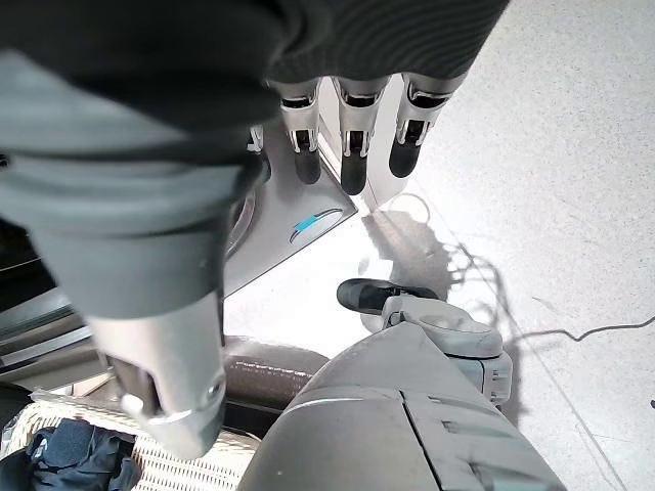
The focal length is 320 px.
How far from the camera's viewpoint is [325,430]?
3.79 inches

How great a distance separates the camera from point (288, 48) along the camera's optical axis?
0.207 ft

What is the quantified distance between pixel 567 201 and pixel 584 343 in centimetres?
24.6

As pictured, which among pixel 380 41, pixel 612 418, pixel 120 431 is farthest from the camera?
pixel 612 418

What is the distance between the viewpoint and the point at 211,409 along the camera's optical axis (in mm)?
88

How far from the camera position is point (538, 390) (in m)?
0.550

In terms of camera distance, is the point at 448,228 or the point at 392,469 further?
the point at 448,228

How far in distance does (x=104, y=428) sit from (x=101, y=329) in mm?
435

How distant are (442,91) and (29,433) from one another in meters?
0.562

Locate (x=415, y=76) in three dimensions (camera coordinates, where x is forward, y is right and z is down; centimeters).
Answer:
(10.8, 3.4, -6.1)

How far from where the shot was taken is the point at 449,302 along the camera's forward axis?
594mm

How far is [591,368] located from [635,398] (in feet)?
0.263

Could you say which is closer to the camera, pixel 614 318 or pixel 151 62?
pixel 151 62

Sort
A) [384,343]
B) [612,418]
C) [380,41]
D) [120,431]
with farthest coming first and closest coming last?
1. [612,418]
2. [120,431]
3. [384,343]
4. [380,41]

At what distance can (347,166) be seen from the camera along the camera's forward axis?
0.178 m

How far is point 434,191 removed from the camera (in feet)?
2.048

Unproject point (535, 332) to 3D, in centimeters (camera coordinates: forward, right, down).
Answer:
(55.9, 38.6, 12.5)

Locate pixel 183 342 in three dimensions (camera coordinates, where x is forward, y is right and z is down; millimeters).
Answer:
(72, -28, 18)

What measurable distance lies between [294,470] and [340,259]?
574 millimetres

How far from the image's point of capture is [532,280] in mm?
569

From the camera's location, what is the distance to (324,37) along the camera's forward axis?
6.6 centimetres

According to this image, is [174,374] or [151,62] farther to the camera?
[174,374]

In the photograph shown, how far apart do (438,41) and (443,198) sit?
0.589 metres
